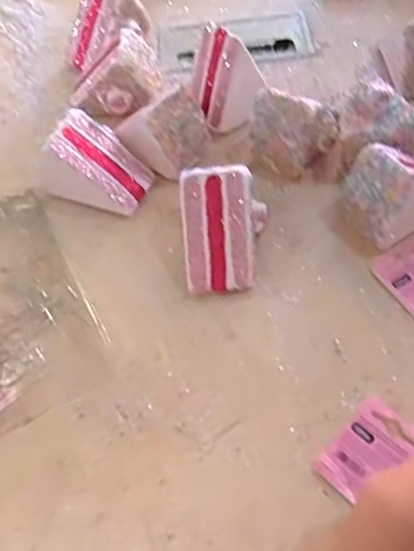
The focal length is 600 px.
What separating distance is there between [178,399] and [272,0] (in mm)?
476

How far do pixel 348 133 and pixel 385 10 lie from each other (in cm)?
25.4

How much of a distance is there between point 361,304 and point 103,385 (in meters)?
0.187

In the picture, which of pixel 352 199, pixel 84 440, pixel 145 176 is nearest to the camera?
pixel 84 440

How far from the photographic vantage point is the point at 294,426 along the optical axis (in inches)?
15.20

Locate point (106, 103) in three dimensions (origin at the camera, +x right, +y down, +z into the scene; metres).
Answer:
(-0.091, -0.157, 0.538)

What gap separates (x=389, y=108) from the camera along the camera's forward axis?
1.484ft

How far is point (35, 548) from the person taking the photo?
36.2 cm

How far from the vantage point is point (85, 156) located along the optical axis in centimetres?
47.0

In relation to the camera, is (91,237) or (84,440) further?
(91,237)

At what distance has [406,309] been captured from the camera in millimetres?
421

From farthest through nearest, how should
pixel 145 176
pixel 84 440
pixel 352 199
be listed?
pixel 145 176 > pixel 352 199 > pixel 84 440

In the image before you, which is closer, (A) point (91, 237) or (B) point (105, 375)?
(B) point (105, 375)

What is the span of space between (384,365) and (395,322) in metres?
0.034

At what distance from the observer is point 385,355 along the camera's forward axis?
0.406 m

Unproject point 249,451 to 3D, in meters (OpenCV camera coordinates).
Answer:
(0.026, 0.108, 0.381)

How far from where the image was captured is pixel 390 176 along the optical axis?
0.412m

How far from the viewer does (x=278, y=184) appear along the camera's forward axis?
504 mm

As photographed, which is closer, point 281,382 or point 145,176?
point 281,382

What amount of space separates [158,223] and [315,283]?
13.4cm

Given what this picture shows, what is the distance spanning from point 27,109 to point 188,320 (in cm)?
28.7

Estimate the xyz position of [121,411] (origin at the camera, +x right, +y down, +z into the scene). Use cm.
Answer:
(-5.5, 8.7, 40.0)

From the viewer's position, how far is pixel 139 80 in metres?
0.526
